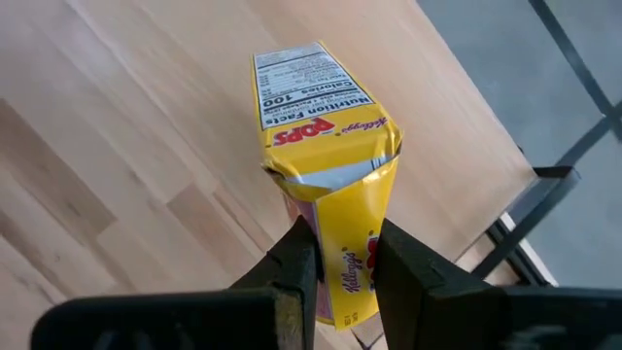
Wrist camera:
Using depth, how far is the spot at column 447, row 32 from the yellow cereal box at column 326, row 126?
roughly 1509 millimeters
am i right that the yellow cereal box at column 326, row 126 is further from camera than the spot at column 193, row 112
no
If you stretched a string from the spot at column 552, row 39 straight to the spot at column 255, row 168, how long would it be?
roughly 1802 millimeters
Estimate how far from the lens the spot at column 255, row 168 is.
roughly 212 millimeters
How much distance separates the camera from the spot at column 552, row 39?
roughly 1458 millimeters
